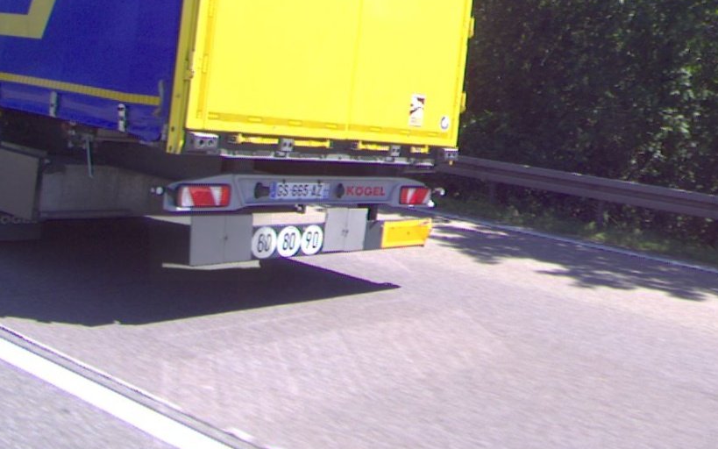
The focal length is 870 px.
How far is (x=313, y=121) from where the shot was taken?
190 inches

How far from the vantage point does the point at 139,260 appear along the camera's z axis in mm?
7429

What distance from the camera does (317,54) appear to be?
465 centimetres

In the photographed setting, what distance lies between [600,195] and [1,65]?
784cm

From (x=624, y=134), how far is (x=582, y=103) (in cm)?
112

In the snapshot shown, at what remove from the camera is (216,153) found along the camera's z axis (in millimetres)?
5476

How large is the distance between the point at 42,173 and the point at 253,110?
2255mm

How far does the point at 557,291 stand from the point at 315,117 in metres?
3.61

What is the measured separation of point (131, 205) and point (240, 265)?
5.75 feet

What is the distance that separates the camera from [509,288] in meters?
7.51

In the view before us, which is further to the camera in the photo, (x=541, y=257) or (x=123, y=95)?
(x=541, y=257)

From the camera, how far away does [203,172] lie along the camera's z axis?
6.21 m

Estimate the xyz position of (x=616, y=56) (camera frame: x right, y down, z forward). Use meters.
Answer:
(4.17, -2.61, 13.50)

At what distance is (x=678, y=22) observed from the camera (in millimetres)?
12014

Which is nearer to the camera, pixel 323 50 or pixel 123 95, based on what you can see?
pixel 323 50

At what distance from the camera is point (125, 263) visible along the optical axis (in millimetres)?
7348

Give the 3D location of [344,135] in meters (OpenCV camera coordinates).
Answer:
(-0.07, -0.47, 4.85)

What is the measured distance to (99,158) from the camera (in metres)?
6.46

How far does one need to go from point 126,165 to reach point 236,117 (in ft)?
7.00

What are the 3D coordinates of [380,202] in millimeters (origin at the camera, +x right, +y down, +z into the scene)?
(147, -136, 5461)

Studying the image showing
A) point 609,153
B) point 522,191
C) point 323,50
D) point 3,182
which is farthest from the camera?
point 522,191

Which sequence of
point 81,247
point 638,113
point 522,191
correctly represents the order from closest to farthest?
point 81,247
point 638,113
point 522,191

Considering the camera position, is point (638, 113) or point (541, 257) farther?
point (638, 113)
